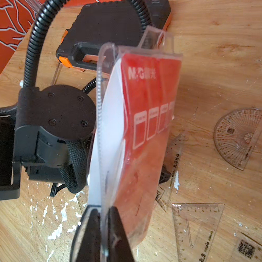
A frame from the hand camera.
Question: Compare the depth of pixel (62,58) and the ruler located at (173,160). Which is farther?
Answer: pixel (62,58)

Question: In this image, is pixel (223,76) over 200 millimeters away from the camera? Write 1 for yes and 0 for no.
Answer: 1

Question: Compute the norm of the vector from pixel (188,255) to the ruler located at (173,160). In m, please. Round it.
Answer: 0.13 meters

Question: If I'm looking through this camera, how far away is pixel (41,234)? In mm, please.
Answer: 343 millimeters

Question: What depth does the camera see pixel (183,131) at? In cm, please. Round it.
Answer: 33 centimeters

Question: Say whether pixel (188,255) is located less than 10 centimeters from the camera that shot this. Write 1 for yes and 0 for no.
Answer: 0

